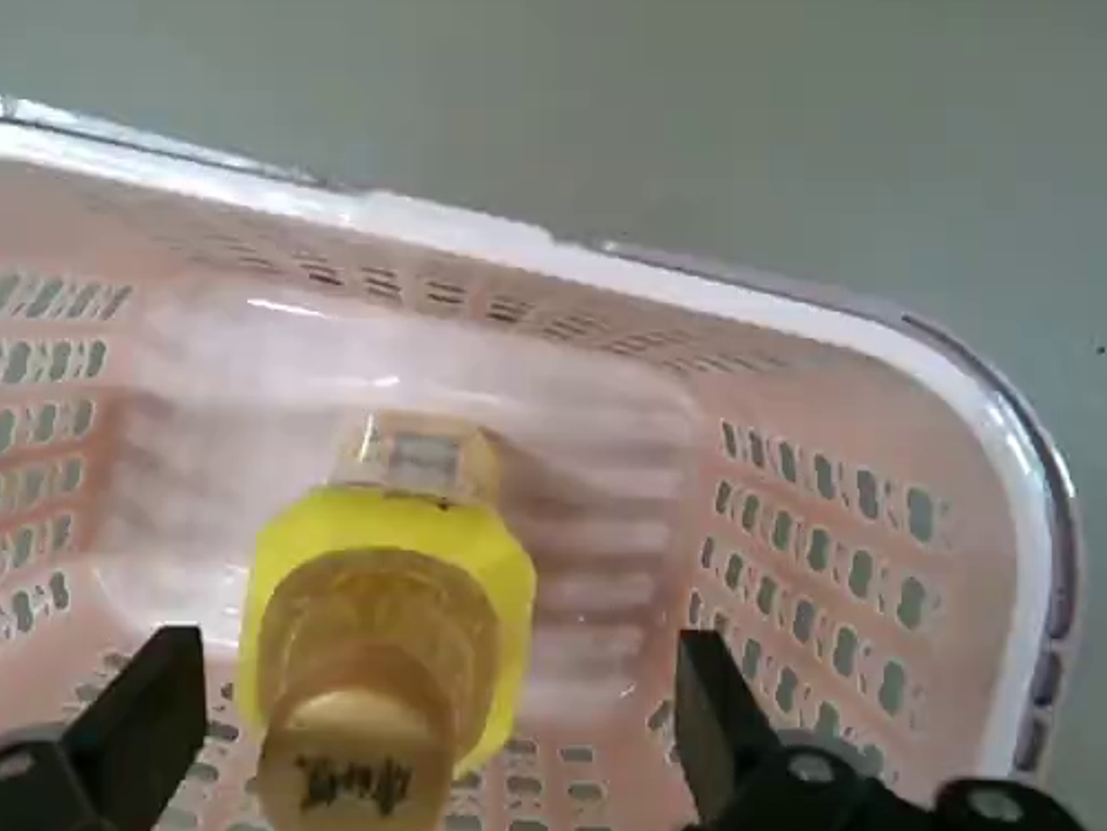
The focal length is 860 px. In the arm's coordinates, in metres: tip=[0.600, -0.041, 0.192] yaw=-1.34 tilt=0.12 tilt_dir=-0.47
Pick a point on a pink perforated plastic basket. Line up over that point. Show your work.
Pink perforated plastic basket: at (867, 520)
Where the gripper would land: (444, 646)
Gap right in the image ~ 0.116 m
Gap up in the image ~ 0.006 m
Image right, in the arm's axes = (cos(yaw), sin(yaw)) = (cos(-1.34), sin(-1.34)) = (0.229, -0.973)
Image up, in the arm's axes = (-sin(yaw), cos(yaw)) = (0.973, 0.229)
Move = gap right * image right + gap up * image up = 0.116 * (0.229, -0.973) + 0.006 * (0.973, 0.229) = (0.032, -0.111) m
Goal = tip + move = (0.600, -0.041) + (0.032, -0.111) = (0.632, -0.152) m
Length of the move = sqrt(0.032**2 + (-0.111)**2) = 0.116 m
Lined up before the move (within 0.02 m)? 0.116 >= 0.02, so no
